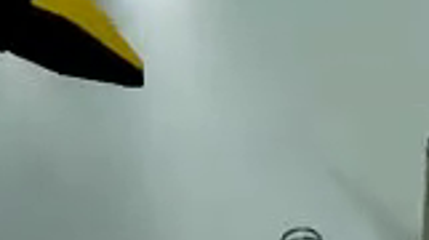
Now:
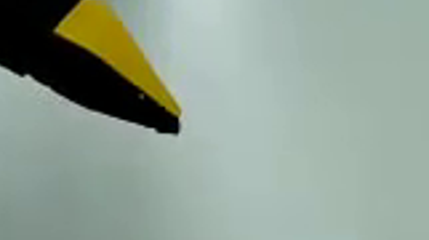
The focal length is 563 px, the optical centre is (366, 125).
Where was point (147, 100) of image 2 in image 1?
[116, 58]
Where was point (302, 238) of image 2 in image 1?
[270, 199]
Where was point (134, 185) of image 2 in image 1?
[110, 172]
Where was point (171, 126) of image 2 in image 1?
[138, 80]
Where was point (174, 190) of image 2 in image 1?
[147, 175]
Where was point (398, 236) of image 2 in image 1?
[360, 188]
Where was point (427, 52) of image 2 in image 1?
[378, 35]
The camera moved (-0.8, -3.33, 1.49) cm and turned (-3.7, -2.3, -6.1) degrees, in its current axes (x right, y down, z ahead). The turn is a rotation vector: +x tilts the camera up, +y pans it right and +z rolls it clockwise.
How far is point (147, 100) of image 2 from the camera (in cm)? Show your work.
Same point in image 1: (116, 58)
Lens distortion: too large to triangulate
Depth by eye ~ 15.6 cm
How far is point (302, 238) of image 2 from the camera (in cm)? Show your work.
Same point in image 1: (270, 199)
Lens distortion: small
Without the rotation = (270, 199) rotated by (3.7, 2.3, 6.1) degrees = (288, 153)
Parallax in y = 153 - 238 = -85 px
Pixels from centre = 153 - 125 = 28 px
Depth = (focal length * move down - pixels from centre * move ahead) / parallax = (563 * (-3.33) - 28 * 1.49) / (-85) = (-1874.79 - 41.72) / (-85) = -1916.51 / (-85) = 22.5 cm
